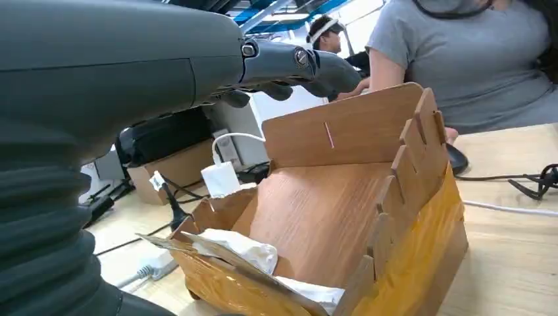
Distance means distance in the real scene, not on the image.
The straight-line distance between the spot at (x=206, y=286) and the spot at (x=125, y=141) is 0.626 m.
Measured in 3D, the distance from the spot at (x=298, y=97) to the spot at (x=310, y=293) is 0.427 m.
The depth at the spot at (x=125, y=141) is 0.725 m.
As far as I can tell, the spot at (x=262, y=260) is 0.225 m from the camera.
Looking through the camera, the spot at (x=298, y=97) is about 0.551 m away.
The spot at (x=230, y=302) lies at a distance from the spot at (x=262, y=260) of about 0.038 m.
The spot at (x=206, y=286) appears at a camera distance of 0.226 m.
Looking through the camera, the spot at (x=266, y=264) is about 0.223 m away.
